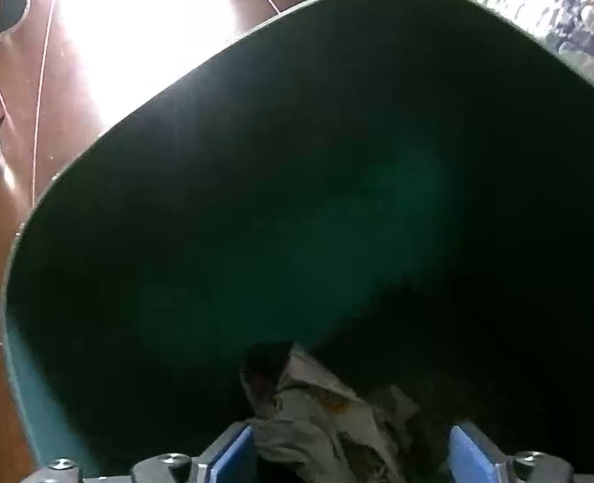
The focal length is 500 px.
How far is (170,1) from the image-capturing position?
87.8 centimetres

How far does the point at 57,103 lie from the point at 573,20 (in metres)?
0.68

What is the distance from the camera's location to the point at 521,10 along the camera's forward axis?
0.895ft

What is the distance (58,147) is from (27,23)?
0.47m

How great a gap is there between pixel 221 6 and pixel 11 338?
0.84 metres

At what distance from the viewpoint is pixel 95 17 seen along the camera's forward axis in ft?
2.79

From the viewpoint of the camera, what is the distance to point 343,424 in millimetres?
295

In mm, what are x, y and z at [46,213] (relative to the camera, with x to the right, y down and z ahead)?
(-97, -13, 178)

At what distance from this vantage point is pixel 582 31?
23.2 centimetres

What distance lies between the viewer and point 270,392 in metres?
0.30

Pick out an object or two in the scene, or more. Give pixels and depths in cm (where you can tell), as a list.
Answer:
- crumpled trash [339, 450]: 28.9 cm
- dark green trash bin [224, 86]

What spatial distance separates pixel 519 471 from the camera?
0.279 feet

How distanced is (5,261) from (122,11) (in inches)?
22.89

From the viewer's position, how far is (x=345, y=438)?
0.29 meters

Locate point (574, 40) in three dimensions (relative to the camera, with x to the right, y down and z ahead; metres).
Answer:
(0.150, -0.120, 0.238)
